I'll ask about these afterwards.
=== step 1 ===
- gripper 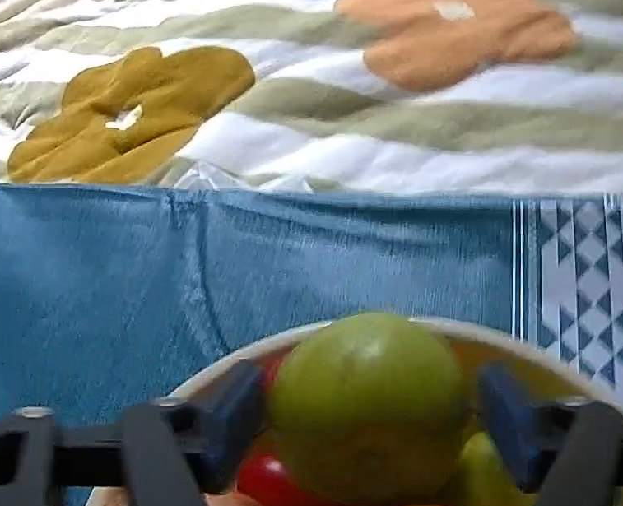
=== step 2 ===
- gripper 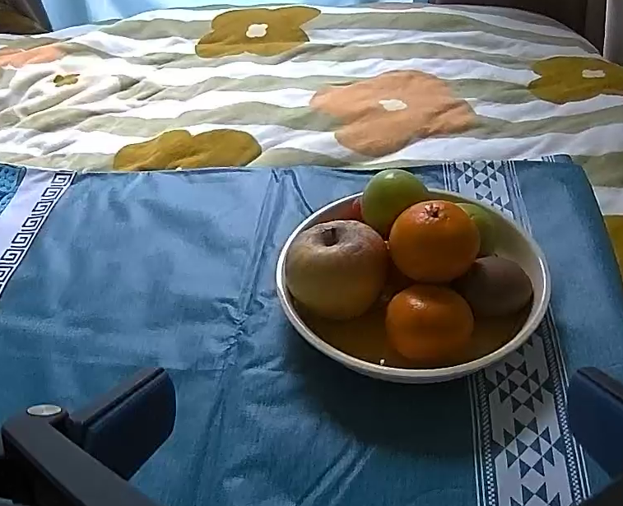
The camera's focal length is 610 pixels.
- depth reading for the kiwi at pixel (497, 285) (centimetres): 41.2
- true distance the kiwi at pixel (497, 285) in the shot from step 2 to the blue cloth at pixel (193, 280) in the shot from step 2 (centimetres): 24.2
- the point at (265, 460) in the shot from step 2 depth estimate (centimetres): 36.8
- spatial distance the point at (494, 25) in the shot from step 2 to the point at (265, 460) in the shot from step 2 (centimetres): 123.3
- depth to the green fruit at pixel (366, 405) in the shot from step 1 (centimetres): 13.0
